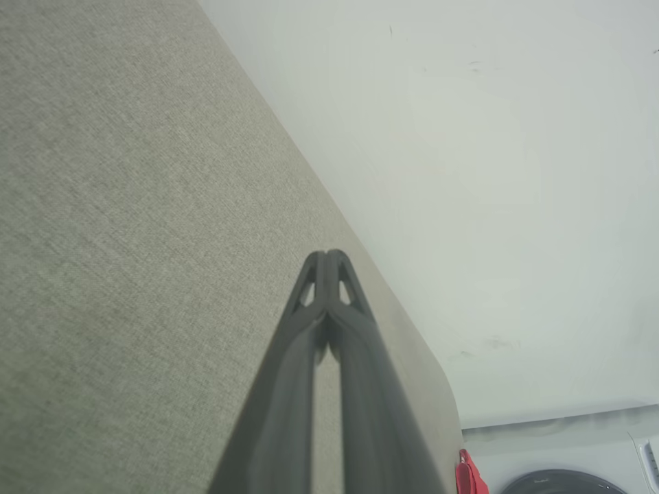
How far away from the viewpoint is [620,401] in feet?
3.308

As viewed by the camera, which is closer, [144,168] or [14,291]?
[14,291]

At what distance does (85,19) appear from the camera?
0.202m

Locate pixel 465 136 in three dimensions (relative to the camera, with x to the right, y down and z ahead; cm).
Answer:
(23.5, -19.2, 56.5)

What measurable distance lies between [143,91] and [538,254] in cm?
75.8

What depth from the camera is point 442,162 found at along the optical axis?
59.9 centimetres

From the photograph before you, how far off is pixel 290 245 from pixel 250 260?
0.061m

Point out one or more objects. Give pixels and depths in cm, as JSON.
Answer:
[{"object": "white appliance", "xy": [592, 452], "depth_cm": 93.7}]

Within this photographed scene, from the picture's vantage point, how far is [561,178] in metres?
0.592

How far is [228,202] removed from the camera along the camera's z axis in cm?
25.9

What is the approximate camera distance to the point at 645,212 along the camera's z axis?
0.613 meters

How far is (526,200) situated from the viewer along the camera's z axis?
627 mm

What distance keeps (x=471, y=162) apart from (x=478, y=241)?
186mm

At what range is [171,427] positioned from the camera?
0.560 ft

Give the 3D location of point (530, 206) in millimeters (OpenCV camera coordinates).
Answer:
(392, -80, 634)

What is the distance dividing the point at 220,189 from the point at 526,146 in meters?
0.542

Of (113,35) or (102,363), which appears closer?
(102,363)

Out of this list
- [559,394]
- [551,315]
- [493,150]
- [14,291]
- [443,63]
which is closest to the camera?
[14,291]
